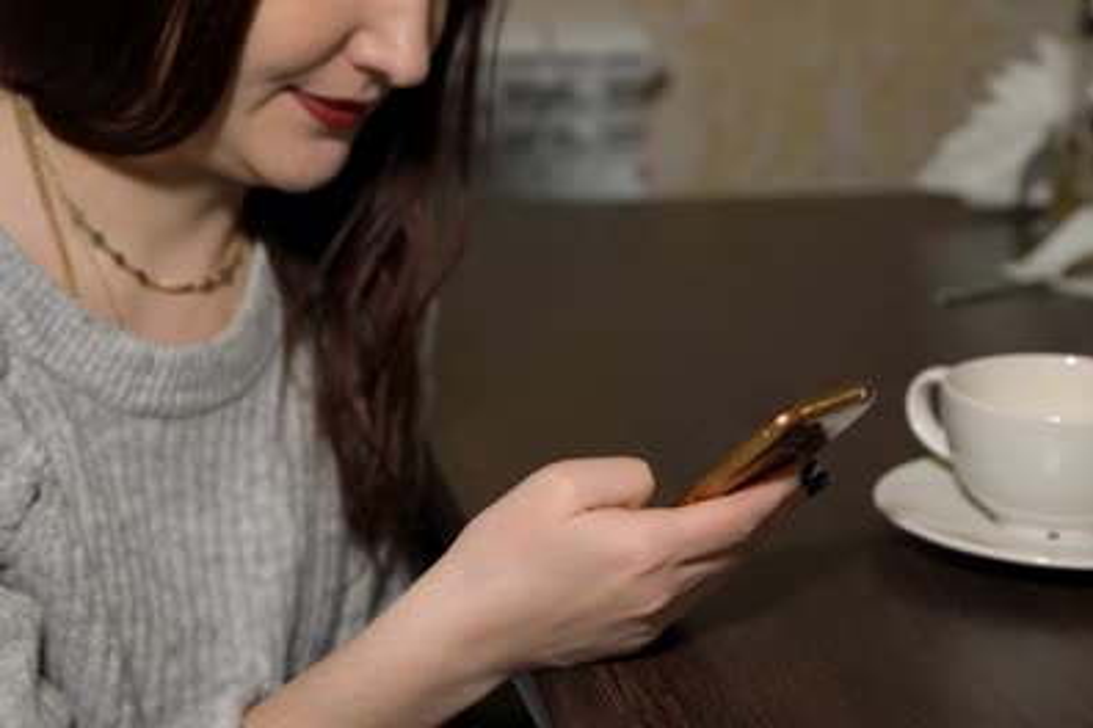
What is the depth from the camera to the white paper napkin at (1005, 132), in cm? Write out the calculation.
Edges: (1057, 36), (960, 199)
True span across the view: about 16.9 cm
Span in the image = sqrt((1057 - 960)^2 + (199 - 36)^2) = 190 px
Focal length: about 1870 px
Depth = focal length * true span / span in the image = 1870 * 16.9 / 190 = 166.3 cm
